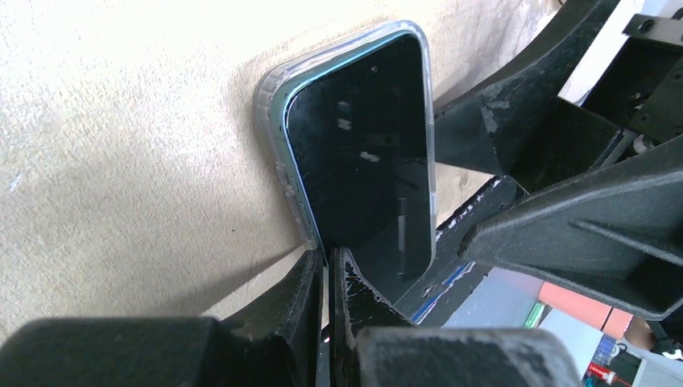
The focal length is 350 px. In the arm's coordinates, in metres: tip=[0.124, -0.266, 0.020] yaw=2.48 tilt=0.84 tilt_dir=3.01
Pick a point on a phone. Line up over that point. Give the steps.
Phone: at (345, 116)
Spot straight below the gripper: (306, 241)
Offset right in the image ≈ 0.007 m
Offset up in the image ≈ 0.058 m
Image right, in the arm's axes = (cos(yaw), sin(yaw)) = (cos(2.48), sin(2.48)) = (-0.789, 0.614)
Image up, in the arm's axes = (-sin(yaw), cos(yaw)) = (-0.614, -0.789)
Move = offset right × image right + offset up × image up = 0.007 × (-0.789, 0.614) + 0.058 × (-0.614, -0.789) = (-0.041, -0.041) m
Goal = tip + move = (0.124, -0.266) + (-0.041, -0.041) = (0.083, -0.307) m
Distance to move = √((-0.041)² + (-0.041)²) = 0.058 m
Lined up already (within 0.02 m)? 0.058 ≥ 0.02, so no
